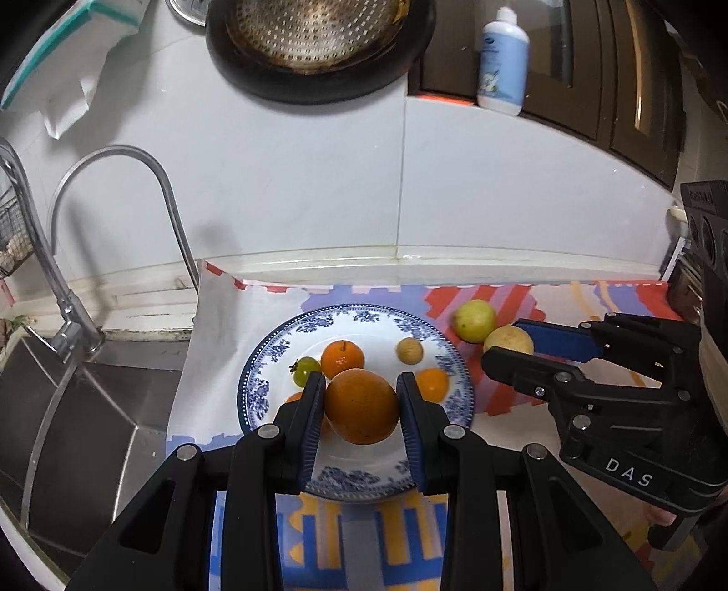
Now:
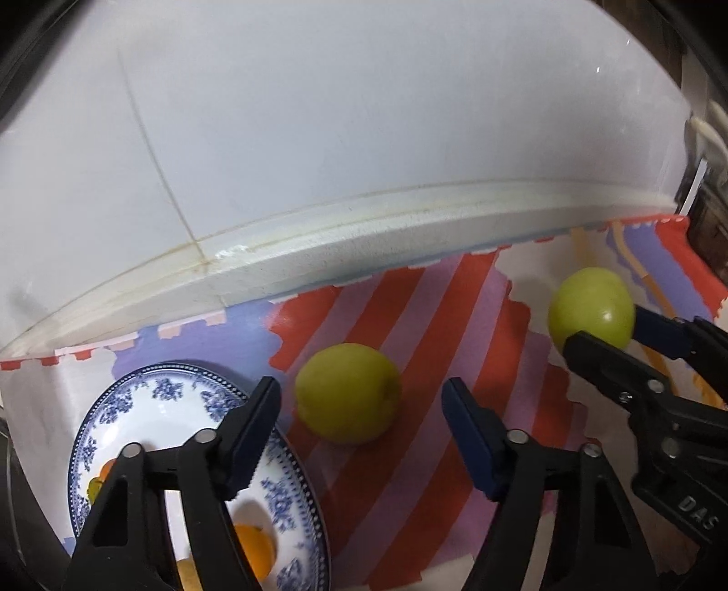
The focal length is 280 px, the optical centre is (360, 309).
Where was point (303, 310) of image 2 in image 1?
[442, 294]
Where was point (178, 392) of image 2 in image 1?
[376, 318]
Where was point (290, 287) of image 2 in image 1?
[436, 282]
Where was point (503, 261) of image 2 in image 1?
[533, 291]
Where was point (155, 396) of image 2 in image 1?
[355, 319]
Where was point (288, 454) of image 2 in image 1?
[450, 343]
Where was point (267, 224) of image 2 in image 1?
[434, 248]
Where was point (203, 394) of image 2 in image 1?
[395, 320]
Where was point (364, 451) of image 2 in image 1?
[478, 351]
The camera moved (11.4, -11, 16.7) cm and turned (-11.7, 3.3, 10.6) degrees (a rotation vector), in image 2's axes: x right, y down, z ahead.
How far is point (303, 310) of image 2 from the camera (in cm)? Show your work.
Match in image 1: (442, 294)
Lens distortion: small
Corrected for the turn = (442, 294) rotated by (11.7, -3.3, -10.6) degrees = (418, 222)
Parallax in x = 418 - 303 = 115 px
Pixels from centre = 418 - 360 = 58 px
Depth = (focal length * move right - pixels from centre * move ahead) / parallax = (280 * 11.4 - 58 * 16.7) / 115 = (3192 - 968.6) / 115 = 2223.4 / 115 = 19.3 cm
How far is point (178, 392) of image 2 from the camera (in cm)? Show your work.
Match in image 1: (376, 318)
Lens distortion: too large to triangulate
Estimated depth ~ 14.8 cm
